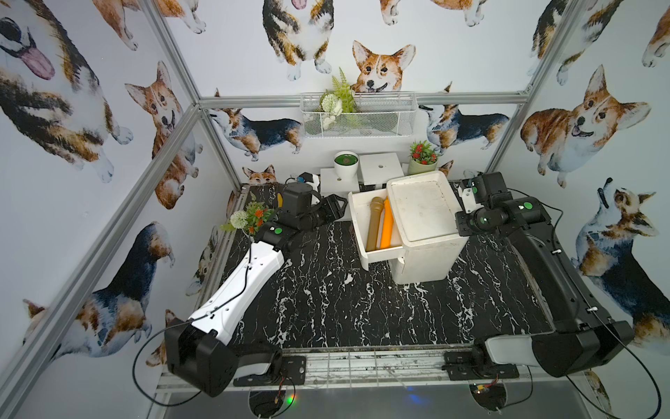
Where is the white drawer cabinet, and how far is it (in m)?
(423, 210), 0.832 m
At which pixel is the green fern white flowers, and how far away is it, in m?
(341, 98), 0.826 m
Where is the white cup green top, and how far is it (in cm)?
(346, 163), 98.8 cm
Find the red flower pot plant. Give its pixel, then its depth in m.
(423, 157), 0.951 m
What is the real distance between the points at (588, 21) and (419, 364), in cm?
109.0
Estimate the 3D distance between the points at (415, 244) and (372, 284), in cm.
27.5
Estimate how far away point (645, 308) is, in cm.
60.4
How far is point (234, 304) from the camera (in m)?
0.435
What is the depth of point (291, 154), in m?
1.139
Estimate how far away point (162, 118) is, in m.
0.773
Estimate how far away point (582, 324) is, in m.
0.398
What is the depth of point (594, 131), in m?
0.731
